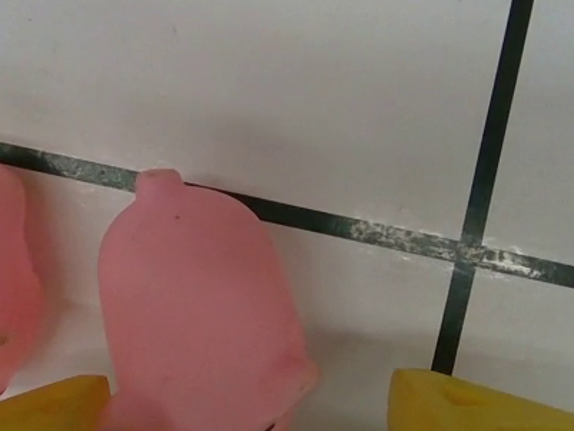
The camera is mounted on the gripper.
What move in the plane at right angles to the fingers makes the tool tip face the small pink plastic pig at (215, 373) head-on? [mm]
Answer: 5 mm left and 13 mm up in the gripper frame.
